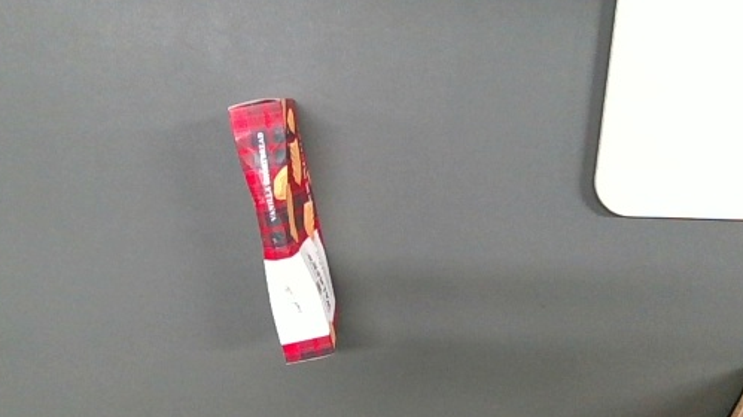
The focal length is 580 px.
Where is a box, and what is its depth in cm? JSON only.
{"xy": [283, 230], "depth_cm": 45.6}
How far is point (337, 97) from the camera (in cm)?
53.1
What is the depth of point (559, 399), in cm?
59.3
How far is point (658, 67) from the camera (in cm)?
51.7
